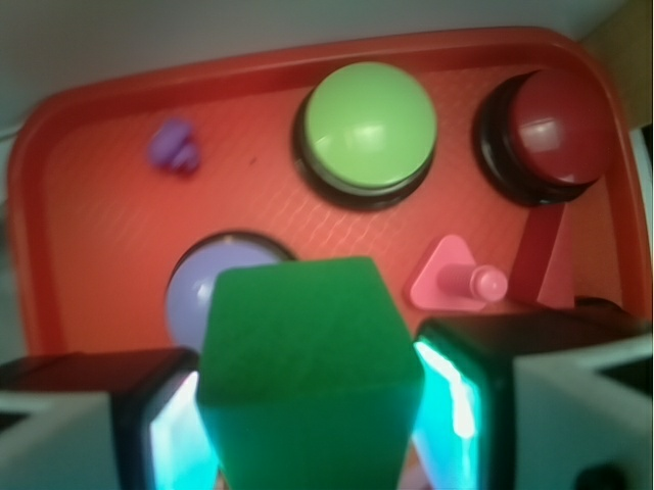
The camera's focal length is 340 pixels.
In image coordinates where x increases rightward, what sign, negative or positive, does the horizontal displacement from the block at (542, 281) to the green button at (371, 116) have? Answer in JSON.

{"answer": "negative"}

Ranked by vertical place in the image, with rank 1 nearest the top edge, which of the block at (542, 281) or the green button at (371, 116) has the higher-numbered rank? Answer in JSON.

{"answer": "the block"}

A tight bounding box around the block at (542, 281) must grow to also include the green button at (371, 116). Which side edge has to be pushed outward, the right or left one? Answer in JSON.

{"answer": "left"}

